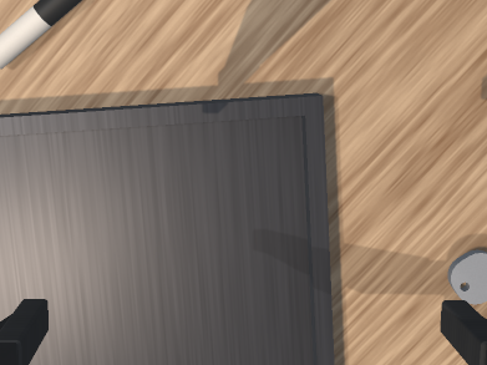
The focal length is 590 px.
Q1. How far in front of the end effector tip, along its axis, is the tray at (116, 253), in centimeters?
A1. 10.7

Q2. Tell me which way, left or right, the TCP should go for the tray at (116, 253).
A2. left

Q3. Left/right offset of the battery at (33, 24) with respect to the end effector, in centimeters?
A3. left: 7.7

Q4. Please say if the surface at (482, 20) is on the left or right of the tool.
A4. right

